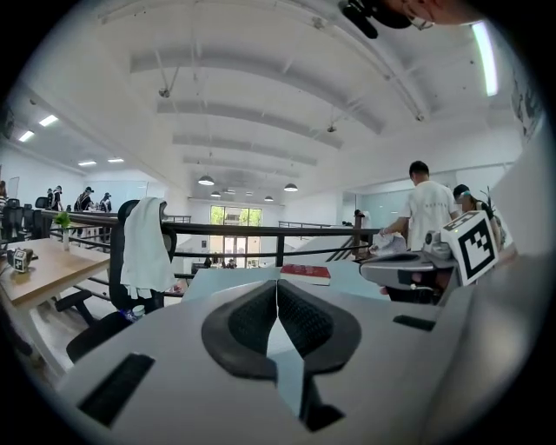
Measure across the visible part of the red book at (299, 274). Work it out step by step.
True size ≈ 27.0 cm
Opposite edges: (280, 273), (330, 276)
Size in the image = sqrt((330 - 280)^2 + (276 - 273)^2) = 50 px
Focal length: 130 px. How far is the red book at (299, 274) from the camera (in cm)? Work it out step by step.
Distance from the camera = focal length * true size / size in the image = 130 * 27.0 / 50 = 70.2 cm
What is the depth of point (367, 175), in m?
3.407
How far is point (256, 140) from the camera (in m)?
4.123
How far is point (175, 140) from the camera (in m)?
3.384
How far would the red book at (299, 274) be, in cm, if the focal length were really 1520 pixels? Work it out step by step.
Distance from the camera = focal length * true size / size in the image = 1520 * 27.0 / 50 = 820.8 cm
